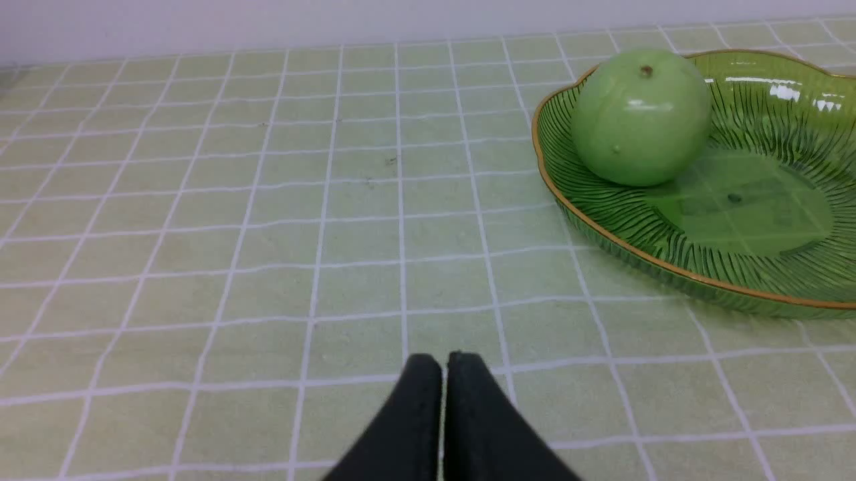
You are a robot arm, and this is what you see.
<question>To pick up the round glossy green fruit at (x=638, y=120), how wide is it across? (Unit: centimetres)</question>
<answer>7.6 cm</answer>
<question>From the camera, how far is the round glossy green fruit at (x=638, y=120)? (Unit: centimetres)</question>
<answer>33.9 cm</answer>
